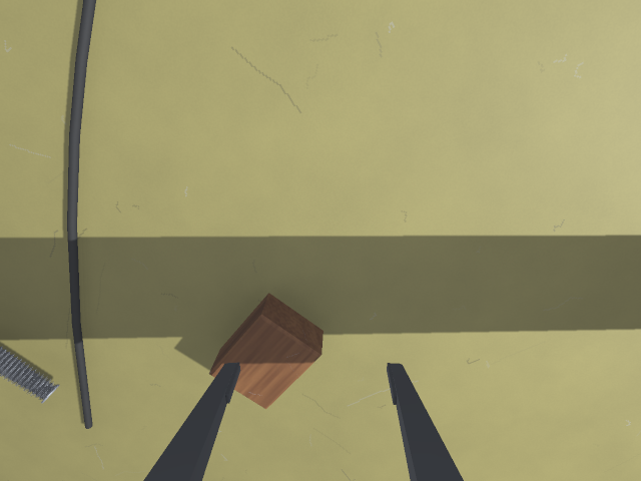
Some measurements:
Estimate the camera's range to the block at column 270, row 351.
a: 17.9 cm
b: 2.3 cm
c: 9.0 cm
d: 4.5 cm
a
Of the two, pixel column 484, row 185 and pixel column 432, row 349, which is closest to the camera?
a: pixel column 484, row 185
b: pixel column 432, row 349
a
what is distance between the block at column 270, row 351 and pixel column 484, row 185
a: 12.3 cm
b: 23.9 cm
a
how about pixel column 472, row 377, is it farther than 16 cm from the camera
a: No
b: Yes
b
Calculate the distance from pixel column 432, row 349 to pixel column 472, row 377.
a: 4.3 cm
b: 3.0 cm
b
